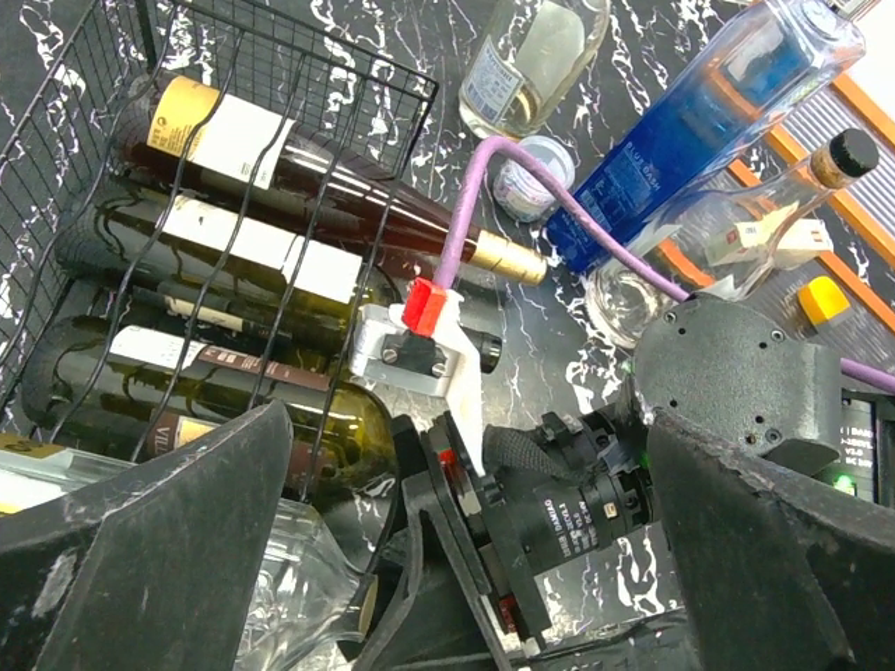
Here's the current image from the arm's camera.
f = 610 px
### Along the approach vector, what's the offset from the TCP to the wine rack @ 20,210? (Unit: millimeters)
256 mm

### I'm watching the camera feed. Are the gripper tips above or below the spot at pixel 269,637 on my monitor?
above

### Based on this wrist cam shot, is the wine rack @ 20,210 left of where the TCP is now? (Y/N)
Y

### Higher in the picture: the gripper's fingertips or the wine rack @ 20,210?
the wine rack @ 20,210

